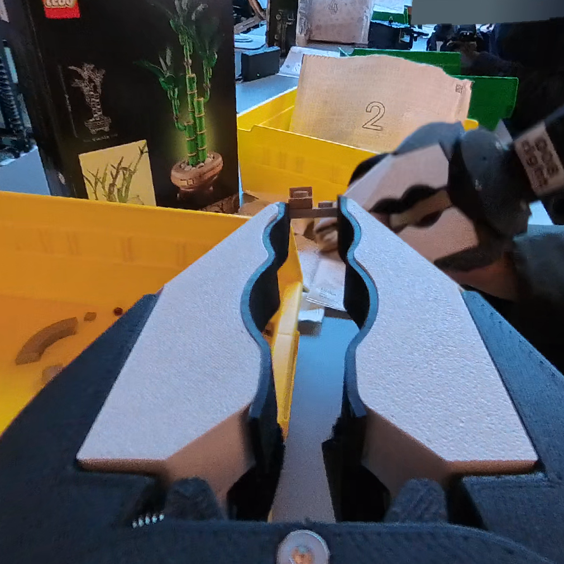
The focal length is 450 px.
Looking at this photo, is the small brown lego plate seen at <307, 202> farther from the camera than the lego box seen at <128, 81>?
no

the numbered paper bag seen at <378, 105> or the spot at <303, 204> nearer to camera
spot at <303, 204>

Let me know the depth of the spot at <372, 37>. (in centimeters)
119.1

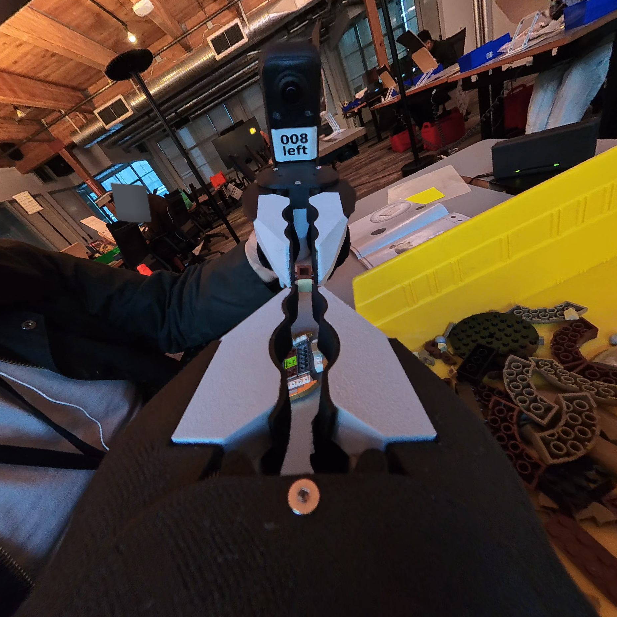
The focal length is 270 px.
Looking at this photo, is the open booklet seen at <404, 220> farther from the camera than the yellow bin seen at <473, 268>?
yes

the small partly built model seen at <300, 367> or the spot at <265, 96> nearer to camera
spot at <265, 96>

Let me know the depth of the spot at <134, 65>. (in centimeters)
224.2

